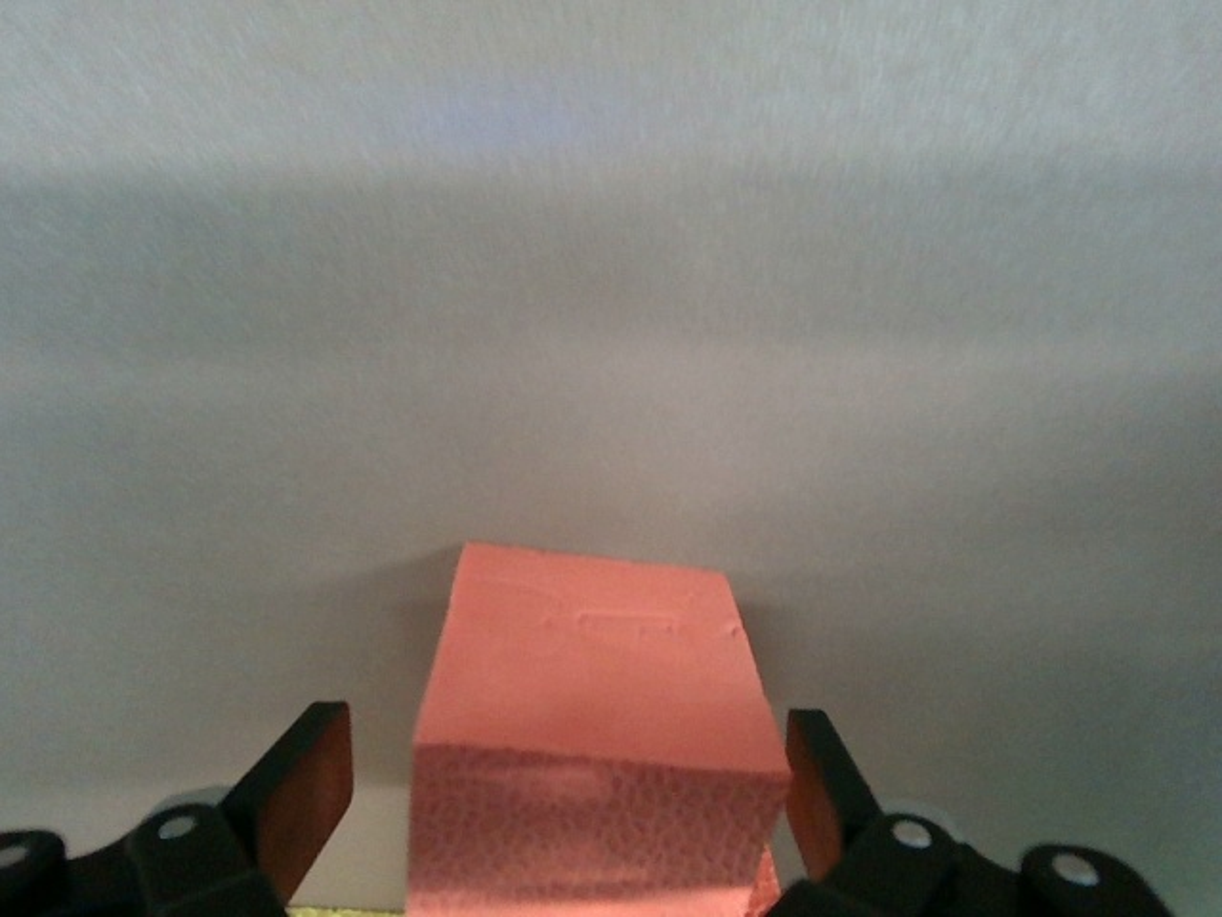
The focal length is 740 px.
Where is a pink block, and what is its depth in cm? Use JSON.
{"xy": [604, 772], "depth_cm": 11.2}
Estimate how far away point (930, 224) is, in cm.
13.9
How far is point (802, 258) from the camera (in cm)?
14.1
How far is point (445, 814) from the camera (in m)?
0.12
